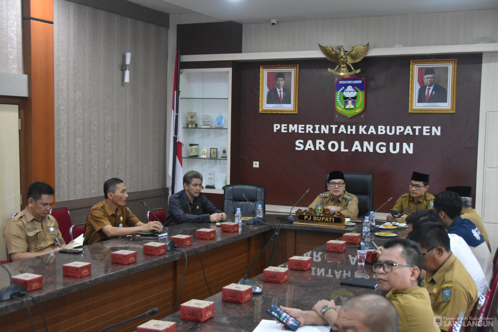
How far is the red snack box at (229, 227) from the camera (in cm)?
379.1
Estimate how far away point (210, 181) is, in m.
6.42
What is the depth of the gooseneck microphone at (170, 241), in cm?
305.9
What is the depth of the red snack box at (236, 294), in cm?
218.2
